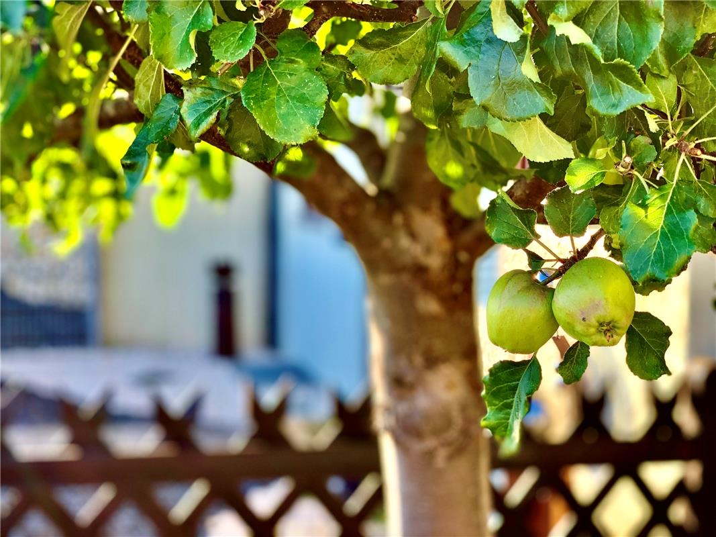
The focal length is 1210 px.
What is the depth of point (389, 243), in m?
1.66
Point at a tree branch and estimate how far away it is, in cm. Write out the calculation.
Pixel: (315, 190)
Endpoints: (87, 13), (360, 211)
Apparent size = √((360 - 87)² + (211 - 13)²) = 337 px
True size ≈ 44.7 cm
Distance = focal length × true size / apparent size = 1210 × 44.7 / 337 = 160.5 cm
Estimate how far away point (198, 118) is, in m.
0.94
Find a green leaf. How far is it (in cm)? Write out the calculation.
Pixel: (596, 75)
Endpoints: (543, 42), (642, 103)
Apparent size = √((642 - 543)² + (103 - 42)²) = 116 px
True size ≈ 8.5 cm
Distance = focal length × true size / apparent size = 1210 × 8.5 / 116 = 88.7 cm
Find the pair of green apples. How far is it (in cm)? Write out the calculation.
Pixel: (563, 306)
Endpoints: (488, 319), (634, 296)
Apparent size = √((634 - 488)² + (319 - 296)²) = 148 px
True size ≈ 11.7 cm
Distance = focal length × true size / apparent size = 1210 × 11.7 / 148 = 95.7 cm
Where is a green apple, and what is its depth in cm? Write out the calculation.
Pixel: (594, 302)
Endpoints: (590, 257), (598, 346)
Apparent size = √((598 - 590)² + (346 - 257)²) = 89 px
True size ≈ 7.0 cm
Distance = focal length × true size / apparent size = 1210 × 7.0 / 89 = 95.2 cm
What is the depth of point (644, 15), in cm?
87.7
